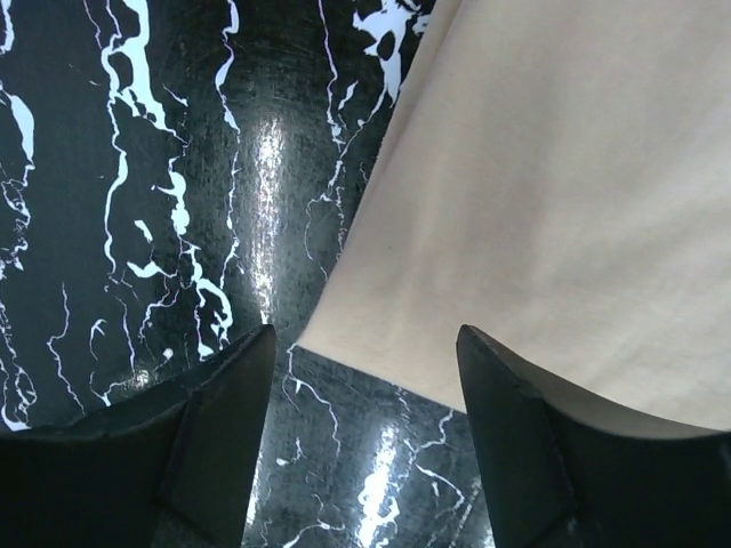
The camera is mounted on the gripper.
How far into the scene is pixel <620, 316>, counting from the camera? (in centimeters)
16.7 cm
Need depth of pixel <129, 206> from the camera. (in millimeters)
203 mm
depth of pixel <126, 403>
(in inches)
3.4 in
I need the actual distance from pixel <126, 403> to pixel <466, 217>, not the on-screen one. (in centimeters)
11.8 cm
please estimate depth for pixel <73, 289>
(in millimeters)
224 mm
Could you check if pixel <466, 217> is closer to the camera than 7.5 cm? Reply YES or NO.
NO
